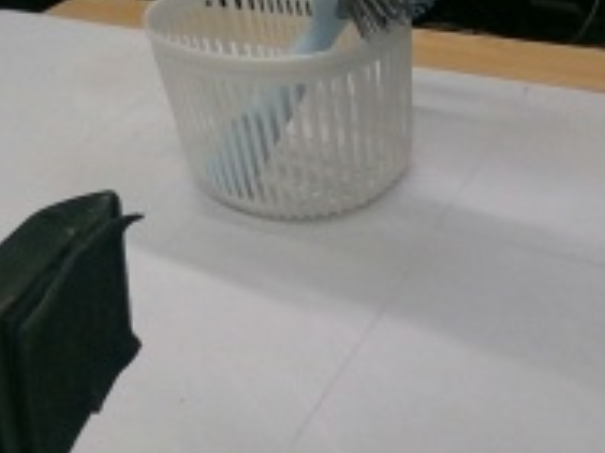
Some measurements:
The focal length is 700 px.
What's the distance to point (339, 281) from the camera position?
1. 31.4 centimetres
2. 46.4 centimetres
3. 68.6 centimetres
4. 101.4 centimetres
1. 31.4 centimetres
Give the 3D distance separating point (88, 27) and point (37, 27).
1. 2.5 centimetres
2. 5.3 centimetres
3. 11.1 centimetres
2. 5.3 centimetres
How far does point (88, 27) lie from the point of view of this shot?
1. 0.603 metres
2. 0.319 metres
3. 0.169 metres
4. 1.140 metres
1. 0.603 metres
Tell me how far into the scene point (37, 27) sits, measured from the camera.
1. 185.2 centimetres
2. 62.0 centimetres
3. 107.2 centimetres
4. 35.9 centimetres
2. 62.0 centimetres
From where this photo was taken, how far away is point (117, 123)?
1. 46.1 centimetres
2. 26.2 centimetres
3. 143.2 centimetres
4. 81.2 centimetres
1. 46.1 centimetres
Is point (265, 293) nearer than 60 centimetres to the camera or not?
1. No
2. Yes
2. Yes
